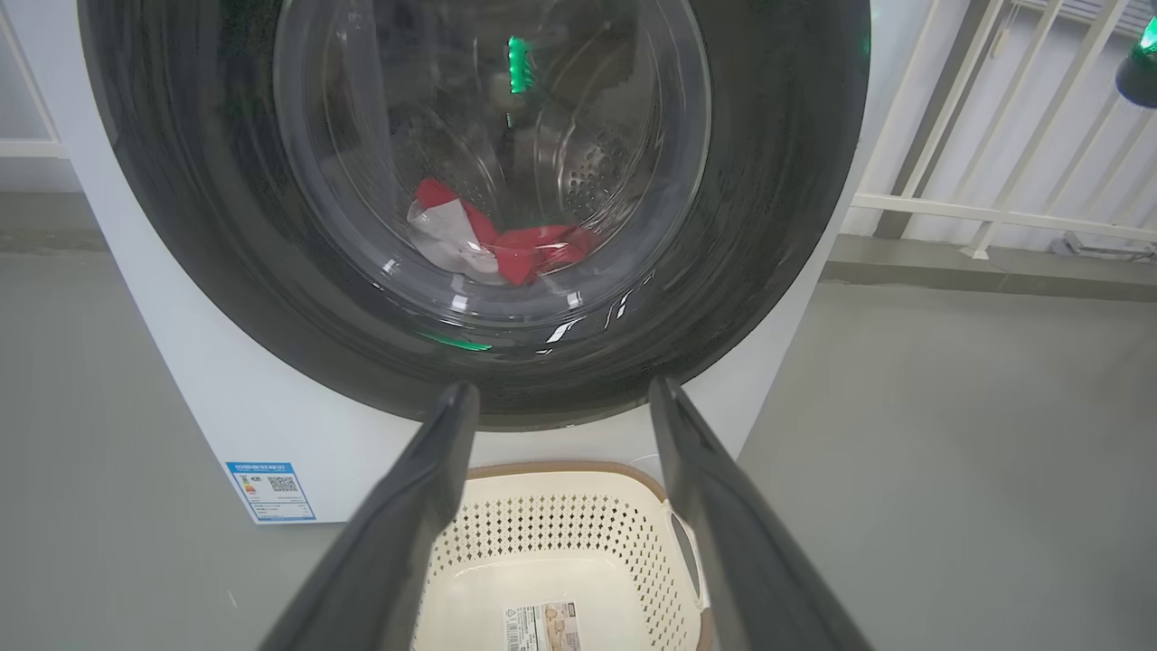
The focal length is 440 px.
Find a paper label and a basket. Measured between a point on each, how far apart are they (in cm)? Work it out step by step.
Paper label: at (540, 625), depth ≈ 47.0 cm
Basket: at (560, 570), depth ≈ 52.3 cm
Difference in the image plane ≈ 3.8 cm
Depth difference = 52.3 − 47.0 = 5.3 cm
Distance = √(difference in the image plane² + depth difference²) = √(3.8² + 5.3²) = 6.5 cm
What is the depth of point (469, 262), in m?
0.399
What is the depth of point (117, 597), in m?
0.405
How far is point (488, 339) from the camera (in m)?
0.398
